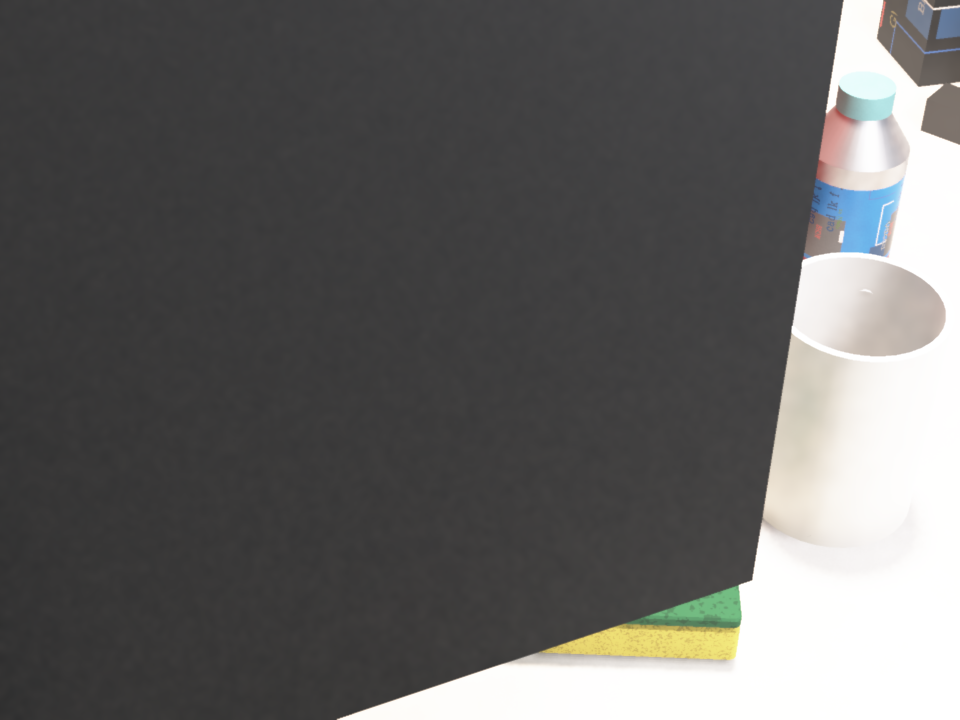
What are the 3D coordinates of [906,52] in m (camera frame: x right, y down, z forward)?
(0.289, -0.208, 1.063)

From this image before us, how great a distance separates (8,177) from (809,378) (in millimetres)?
396

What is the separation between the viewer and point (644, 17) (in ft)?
1.384

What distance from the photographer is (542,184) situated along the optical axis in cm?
44.2

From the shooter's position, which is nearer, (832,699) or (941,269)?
(832,699)

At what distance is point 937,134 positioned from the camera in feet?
3.296

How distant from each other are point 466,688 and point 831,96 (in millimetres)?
548

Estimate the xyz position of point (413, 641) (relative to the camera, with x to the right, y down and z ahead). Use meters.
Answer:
(-0.023, 0.097, 0.541)

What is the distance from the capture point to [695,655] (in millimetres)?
674

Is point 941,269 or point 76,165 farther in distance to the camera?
point 941,269

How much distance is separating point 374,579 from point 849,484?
0.275 metres

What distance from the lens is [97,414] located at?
0.429m

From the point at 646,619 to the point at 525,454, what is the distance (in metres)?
0.182

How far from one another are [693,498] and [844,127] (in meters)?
0.341

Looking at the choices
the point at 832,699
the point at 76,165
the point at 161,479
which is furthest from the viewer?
the point at 832,699

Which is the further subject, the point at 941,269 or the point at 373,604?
the point at 941,269

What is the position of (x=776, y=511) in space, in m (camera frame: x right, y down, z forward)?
(0.138, 0.071, 0.732)

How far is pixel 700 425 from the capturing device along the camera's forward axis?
533 millimetres

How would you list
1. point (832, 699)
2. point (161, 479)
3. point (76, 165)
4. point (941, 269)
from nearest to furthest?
1. point (76, 165)
2. point (161, 479)
3. point (832, 699)
4. point (941, 269)

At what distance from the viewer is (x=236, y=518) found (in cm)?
47.3

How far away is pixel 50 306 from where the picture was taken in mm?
402

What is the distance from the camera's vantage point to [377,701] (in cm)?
55.3

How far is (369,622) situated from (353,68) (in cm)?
20.7
